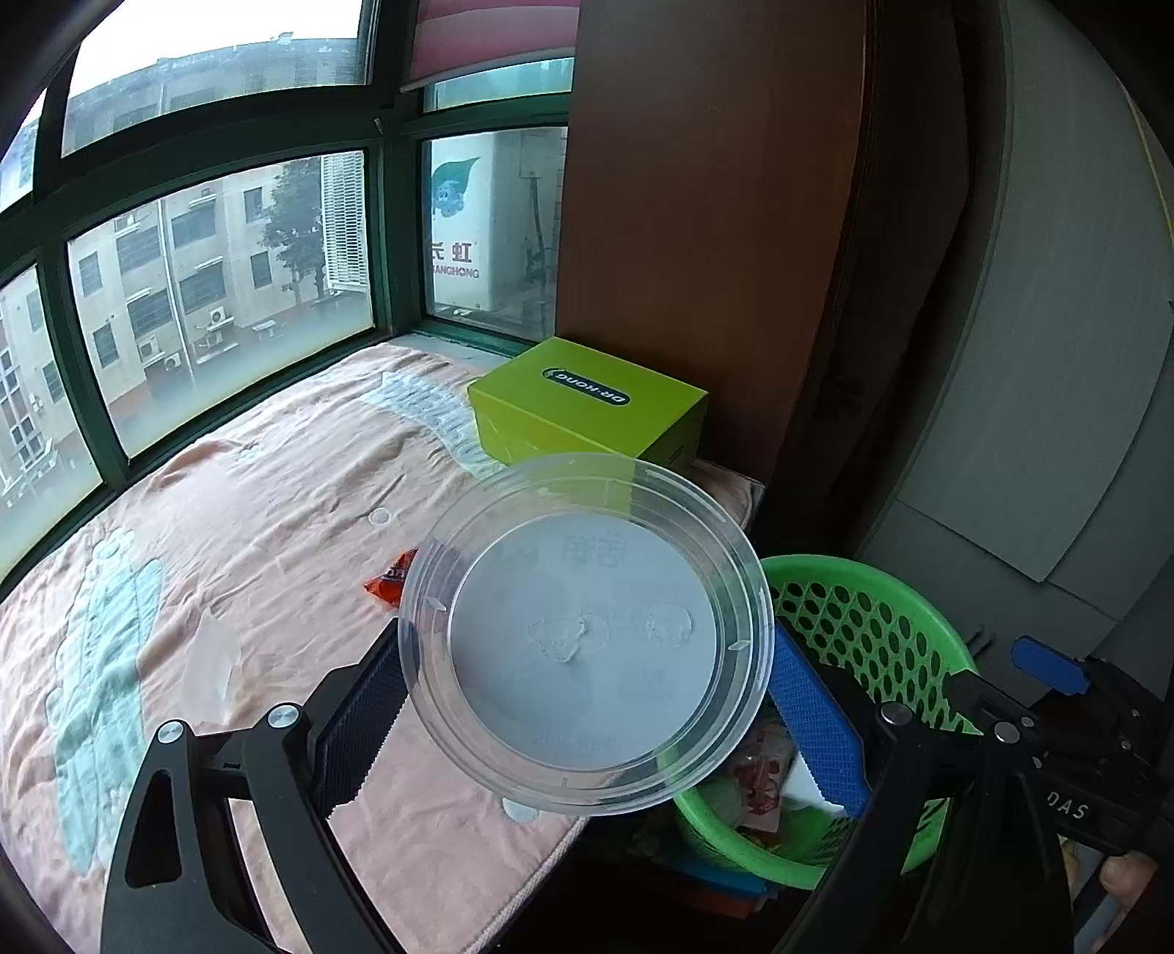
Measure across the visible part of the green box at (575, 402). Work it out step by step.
Real span ≈ 24.1 cm
Opposite edges: (469, 398), (706, 407)
Span in the image = sqrt((706 - 469)^2 + (407 - 398)^2) = 237 px
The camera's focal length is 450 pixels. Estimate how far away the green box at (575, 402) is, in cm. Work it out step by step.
Distance from the camera = focal length * real span / span in the image = 450 * 24.1 / 237 = 45.8 cm
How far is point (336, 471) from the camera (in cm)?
46.8
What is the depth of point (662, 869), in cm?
34.3
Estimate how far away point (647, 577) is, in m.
0.120
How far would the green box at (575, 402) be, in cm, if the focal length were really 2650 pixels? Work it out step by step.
Distance from the camera = focal length * real span / span in the image = 2650 * 24.1 / 237 = 269.5 cm
